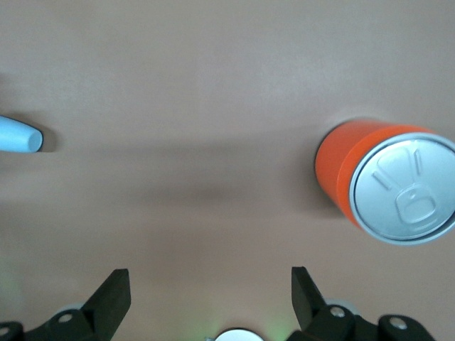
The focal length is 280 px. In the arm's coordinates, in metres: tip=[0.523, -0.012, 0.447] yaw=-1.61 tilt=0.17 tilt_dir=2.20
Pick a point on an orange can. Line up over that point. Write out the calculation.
Orange can: pixel (387, 173)
Where the gripper would land: (249, 154)
Gap right in the image ≈ 0.206 m
Gap up in the image ≈ 0.003 m
Image right, in the arm's axes = (cos(yaw), sin(yaw)) = (cos(-1.61), sin(-1.61)) = (-0.039, -0.999)
Image up, in the arm's axes = (-sin(yaw), cos(yaw)) = (0.999, -0.039)
Move = gap right · image right + gap up · image up = 0.206 · (-0.039, -0.999) + 0.003 · (0.999, -0.039) = (-0.005, -0.206) m
New position = tip + move = (0.523, -0.012) + (-0.005, -0.206) = (0.518, -0.218) m
Length of the move = √((-0.005)² + (-0.206)²) = 0.206 m
Lined up to begin with (within 0.02 m)? 0.206 ≥ 0.02, so no
